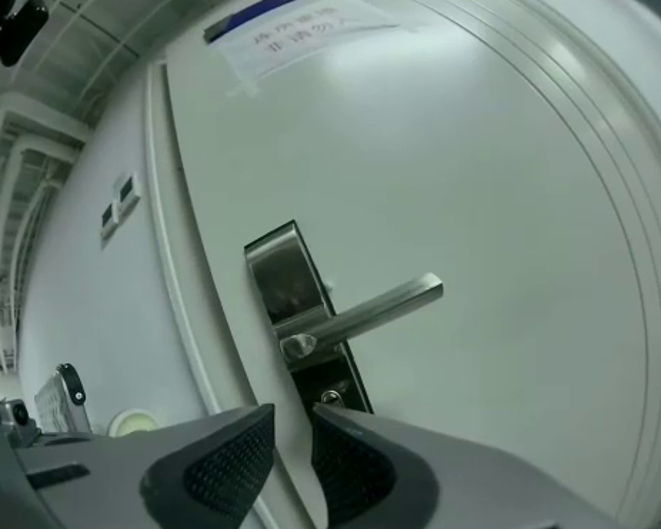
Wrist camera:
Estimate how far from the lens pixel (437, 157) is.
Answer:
~24 centimeters
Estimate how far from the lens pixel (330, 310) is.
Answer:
~22 centimeters
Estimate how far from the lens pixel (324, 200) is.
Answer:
~25 centimeters
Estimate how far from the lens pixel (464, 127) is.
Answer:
~24 centimeters
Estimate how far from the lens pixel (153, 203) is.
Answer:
~33 centimeters
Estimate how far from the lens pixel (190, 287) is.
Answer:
~29 centimeters
